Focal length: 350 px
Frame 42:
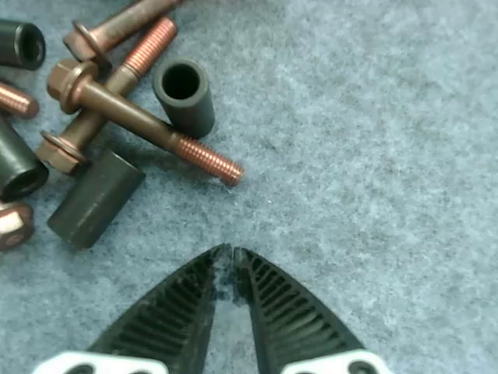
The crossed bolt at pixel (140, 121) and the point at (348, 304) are 10.5 cm apart.
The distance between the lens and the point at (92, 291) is 13.3 cm.
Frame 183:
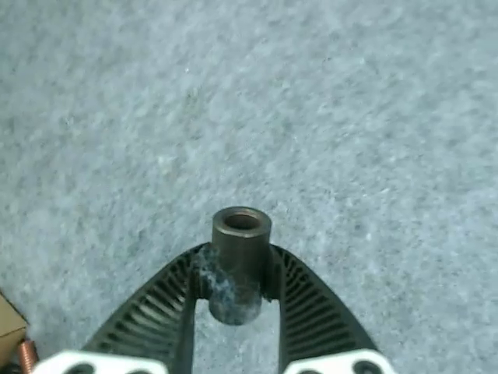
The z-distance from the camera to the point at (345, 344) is 8.2 cm.
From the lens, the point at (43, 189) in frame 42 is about 13.8 cm away.
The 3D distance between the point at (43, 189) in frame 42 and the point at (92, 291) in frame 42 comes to 4.5 cm.
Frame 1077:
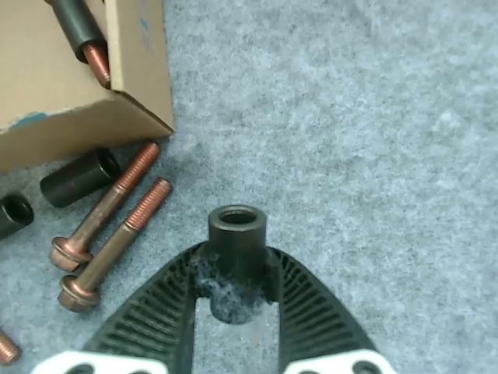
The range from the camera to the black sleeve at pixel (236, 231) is 10.2 cm.
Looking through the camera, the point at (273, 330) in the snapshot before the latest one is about 17.0 cm away.
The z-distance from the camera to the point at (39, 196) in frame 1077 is 19.3 cm.
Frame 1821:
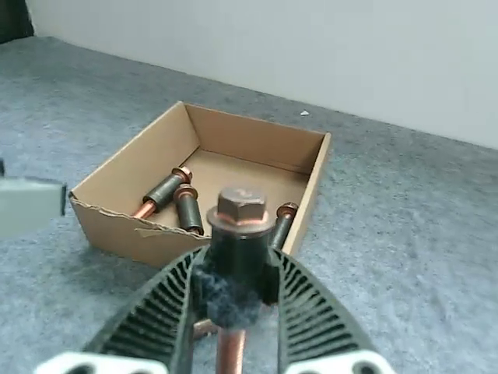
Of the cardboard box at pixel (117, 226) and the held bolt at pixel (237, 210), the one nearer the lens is the held bolt.
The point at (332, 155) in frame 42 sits 14.4 cm from the camera.
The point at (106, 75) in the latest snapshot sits 52.8 cm from the camera.
